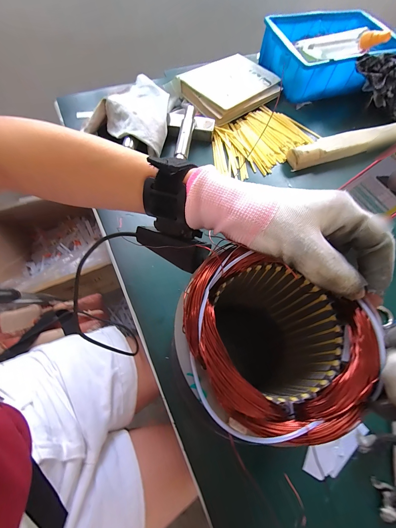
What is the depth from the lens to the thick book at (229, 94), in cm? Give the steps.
Edges: (192, 104), (272, 72)
Physical size across the line of sight ≈ 19.3 cm
Apparent size = √((272 - 192)² + (104 - 72)²) = 86 px
Focal length ≈ 240 px
Distance = focal length · physical size / apparent size = 240 · 19.3 / 86 = 53.9 cm
